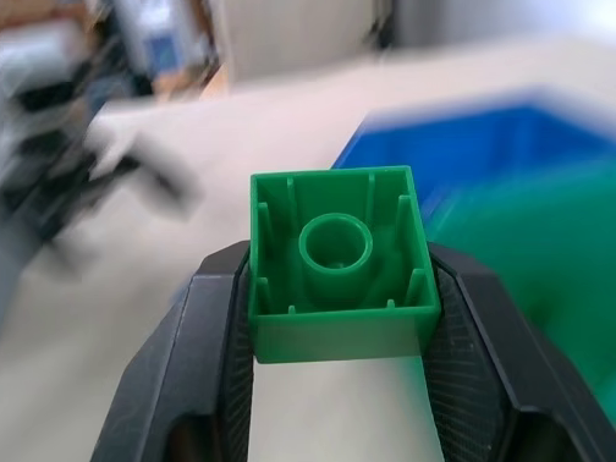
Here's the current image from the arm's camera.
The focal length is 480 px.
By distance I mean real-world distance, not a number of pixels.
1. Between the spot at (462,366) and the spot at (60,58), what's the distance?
Approx. 29.5 cm
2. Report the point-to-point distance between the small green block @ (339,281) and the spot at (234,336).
Approx. 2.7 cm
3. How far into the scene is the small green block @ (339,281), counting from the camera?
Approx. 8.8 cm
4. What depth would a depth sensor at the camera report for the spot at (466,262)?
Approx. 8.1 cm
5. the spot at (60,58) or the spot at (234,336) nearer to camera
The spot at (234,336)
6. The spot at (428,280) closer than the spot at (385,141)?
Yes
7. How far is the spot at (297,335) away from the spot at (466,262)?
Approx. 3.1 cm
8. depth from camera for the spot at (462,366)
Approx. 6.9 cm
